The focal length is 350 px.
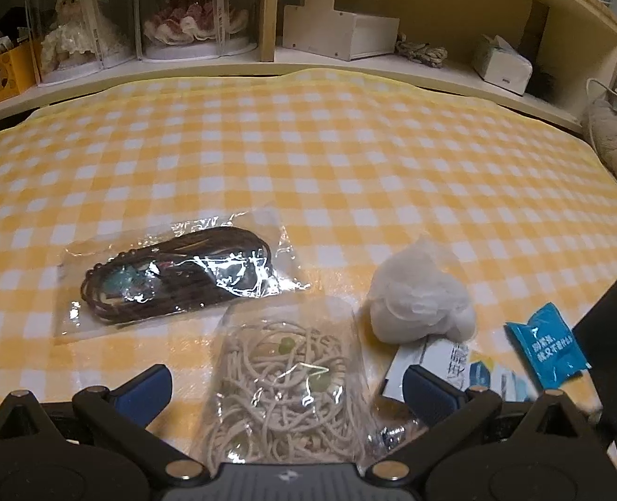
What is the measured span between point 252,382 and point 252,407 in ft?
0.04

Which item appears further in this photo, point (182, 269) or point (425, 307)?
point (182, 269)

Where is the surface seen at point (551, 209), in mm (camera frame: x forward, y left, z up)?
(336, -284, 56)

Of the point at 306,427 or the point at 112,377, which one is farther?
the point at 112,377

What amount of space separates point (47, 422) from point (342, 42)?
557 mm

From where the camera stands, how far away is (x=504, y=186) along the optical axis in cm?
34.6

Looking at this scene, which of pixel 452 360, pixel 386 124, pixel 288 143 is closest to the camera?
pixel 452 360

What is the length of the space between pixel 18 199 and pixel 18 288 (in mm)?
112

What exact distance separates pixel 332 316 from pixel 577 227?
33.5 cm

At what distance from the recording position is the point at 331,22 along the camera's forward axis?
45.4 cm

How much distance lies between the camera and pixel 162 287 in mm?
195

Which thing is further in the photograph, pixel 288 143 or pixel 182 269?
pixel 288 143

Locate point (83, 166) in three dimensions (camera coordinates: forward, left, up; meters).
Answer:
(0.273, 0.209, 0.085)

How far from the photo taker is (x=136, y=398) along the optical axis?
0.10 m

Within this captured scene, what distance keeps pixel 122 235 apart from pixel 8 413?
0.588 ft

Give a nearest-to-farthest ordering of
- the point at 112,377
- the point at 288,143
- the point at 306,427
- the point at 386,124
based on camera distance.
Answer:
the point at 306,427, the point at 112,377, the point at 288,143, the point at 386,124

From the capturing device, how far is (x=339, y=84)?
16.63 inches

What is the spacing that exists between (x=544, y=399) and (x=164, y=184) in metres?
0.28

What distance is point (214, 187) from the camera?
0.27 m

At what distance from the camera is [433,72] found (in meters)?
0.52

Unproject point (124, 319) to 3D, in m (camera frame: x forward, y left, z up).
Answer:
(0.182, 0.108, -0.039)

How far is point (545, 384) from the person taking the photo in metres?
0.19

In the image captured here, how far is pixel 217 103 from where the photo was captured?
37.4 centimetres
